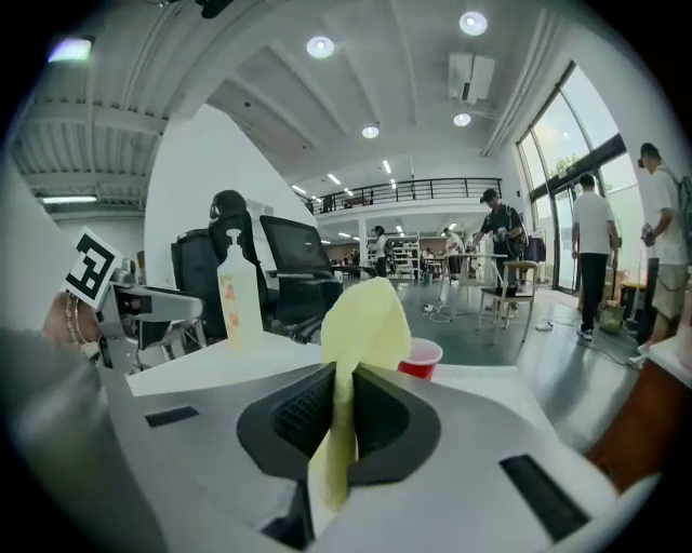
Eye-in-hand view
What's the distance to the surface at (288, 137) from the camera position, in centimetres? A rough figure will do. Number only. 437
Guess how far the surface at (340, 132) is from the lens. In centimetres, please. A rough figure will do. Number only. 436
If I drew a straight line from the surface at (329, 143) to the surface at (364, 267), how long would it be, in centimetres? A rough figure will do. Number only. 613
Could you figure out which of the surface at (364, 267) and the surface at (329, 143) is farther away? surface at (329, 143)
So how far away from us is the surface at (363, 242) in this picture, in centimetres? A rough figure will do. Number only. 571
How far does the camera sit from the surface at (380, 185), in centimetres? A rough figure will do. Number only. 533
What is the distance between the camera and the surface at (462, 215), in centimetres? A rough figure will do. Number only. 466
